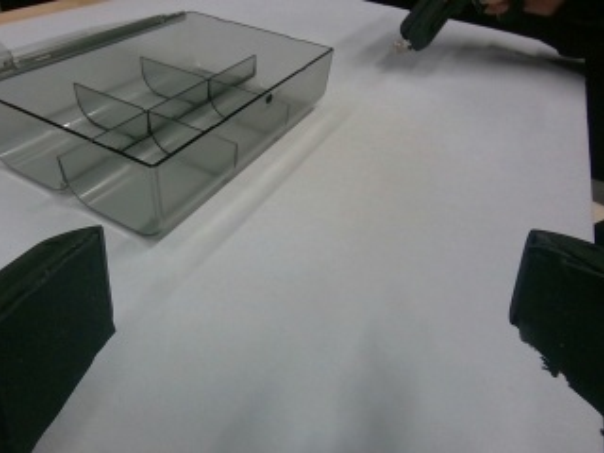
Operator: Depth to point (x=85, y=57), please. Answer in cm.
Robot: Estimated at 24.1 centimeters.
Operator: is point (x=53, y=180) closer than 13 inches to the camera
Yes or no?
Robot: yes
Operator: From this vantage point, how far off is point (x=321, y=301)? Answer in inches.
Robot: Its depth is about 6.8 inches.
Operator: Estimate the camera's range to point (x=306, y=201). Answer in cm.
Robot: 22.3 centimeters from the camera.
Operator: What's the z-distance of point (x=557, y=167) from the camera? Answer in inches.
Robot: 11.5 inches or so.
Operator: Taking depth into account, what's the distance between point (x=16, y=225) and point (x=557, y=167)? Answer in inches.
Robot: Close to 12.9 inches.
